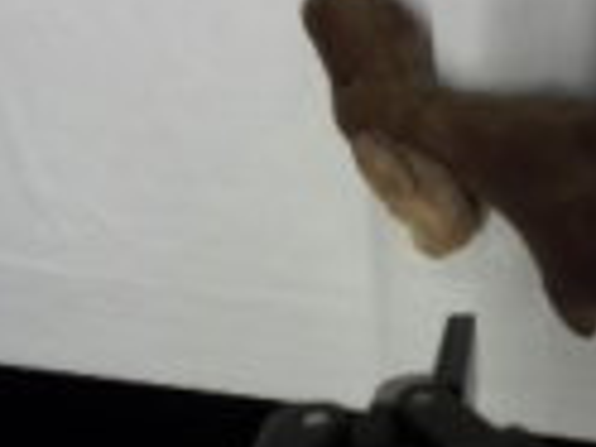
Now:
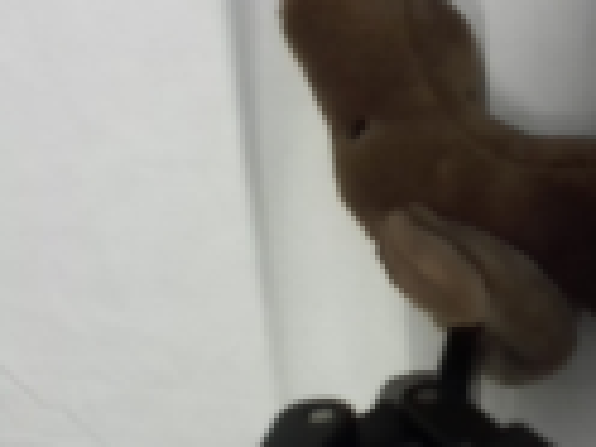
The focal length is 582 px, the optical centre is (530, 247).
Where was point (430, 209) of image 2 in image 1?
[384, 127]
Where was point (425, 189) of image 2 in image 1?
[382, 116]
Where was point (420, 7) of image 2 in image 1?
[381, 8]
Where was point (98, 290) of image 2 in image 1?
[172, 174]
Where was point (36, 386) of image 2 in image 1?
[127, 241]
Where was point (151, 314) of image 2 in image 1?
[208, 193]
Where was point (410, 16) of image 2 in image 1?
[375, 15]
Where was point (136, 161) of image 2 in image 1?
[201, 86]
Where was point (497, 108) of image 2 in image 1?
[437, 64]
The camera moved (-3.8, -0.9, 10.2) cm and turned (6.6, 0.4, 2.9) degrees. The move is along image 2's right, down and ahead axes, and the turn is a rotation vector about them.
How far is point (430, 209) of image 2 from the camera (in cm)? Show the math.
Same point in image 1: (384, 127)
Lens distortion: small
Corrected for the turn = (384, 127) rotated by (-6.6, -0.4, -2.9) degrees = (378, 203)
Parallax in x = 378 − 430 = -52 px
Pixels from centre = 378 − 530 = -152 px
Depth = (focal length × move right − pixels from centre × move ahead) / parallax = (582 × (-3.8) − (-152) × 10.2) / (-52) = (-2211.6 − (-1550.4)) / (-52) = -661.2 / (-52) = 12.7 cm
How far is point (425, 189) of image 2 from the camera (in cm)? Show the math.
Same point in image 1: (382, 116)
Lens distortion: small
Corrected for the turn = (382, 116) rotated by (-6.6, -0.4, -2.9) degrees = (376, 192)
Parallax in x = 376 − 425 = -49 px
Pixels from centre = 376 − 530 = -154 px
Depth = (focal length × move right − pixels from centre × move ahead) / parallax = (582 × (-3.8) − (-154) × 10.2) / (-49) = (-2211.6 − (-1570.8)) / (-49) = -640.8 / (-49) = 13.1 cm
